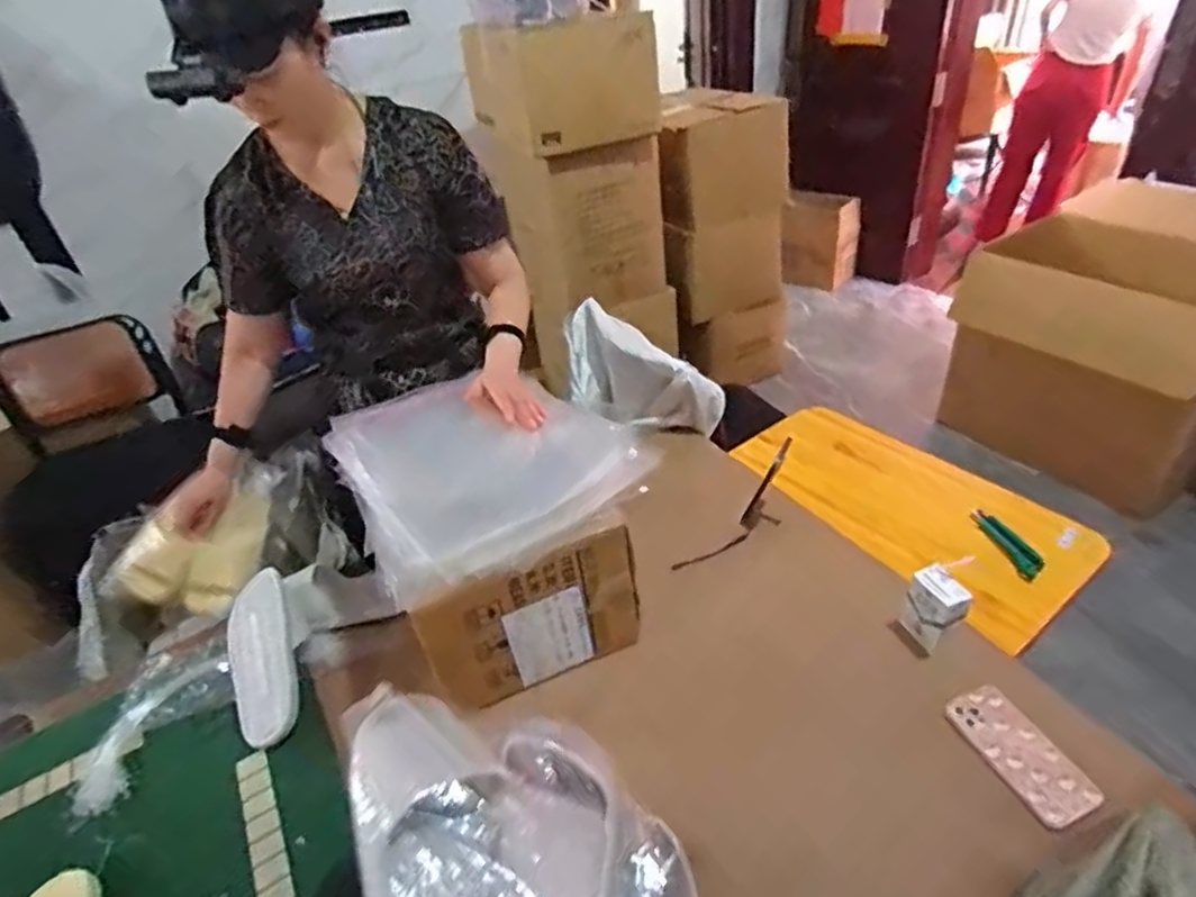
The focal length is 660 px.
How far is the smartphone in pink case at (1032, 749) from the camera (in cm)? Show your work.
Edges: (966, 693), (1082, 818)
Real size across the line of sight ≈ 20.3 cm
Size in pixels = √((1082 − 966)² + (818 − 693)²) = 171 px
Depth = focal length × real size ÷ size in pixels = 660 × 20.3 ÷ 171 = 78.4 cm
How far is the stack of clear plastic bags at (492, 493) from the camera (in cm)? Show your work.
Edges: (377, 567), (654, 450)
Real size across the line of sight ≈ 42.7 cm
Size in pixels = √((654 − 377)² + (567 − 450)²) = 301 px
Depth = focal length × real size ÷ size in pixels = 660 × 42.7 ÷ 301 = 93.6 cm
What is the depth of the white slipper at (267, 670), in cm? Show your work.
Edges: (252, 579), (275, 744)
Real size across the line of sight ≈ 24.4 cm
Size in pixels = √((275 − 252)² + (744 − 579)²) = 167 px
Depth = focal length × real size ÷ size in pixels = 660 × 24.4 ÷ 167 = 96.4 cm
